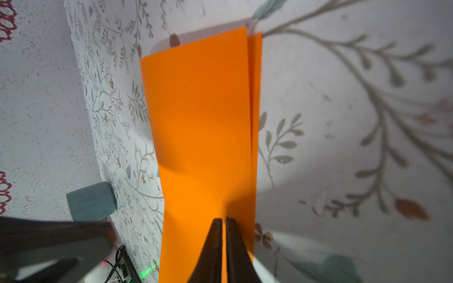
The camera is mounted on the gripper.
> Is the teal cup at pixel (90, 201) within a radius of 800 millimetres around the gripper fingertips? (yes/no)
yes
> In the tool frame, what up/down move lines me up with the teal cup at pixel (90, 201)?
down 176 millimetres
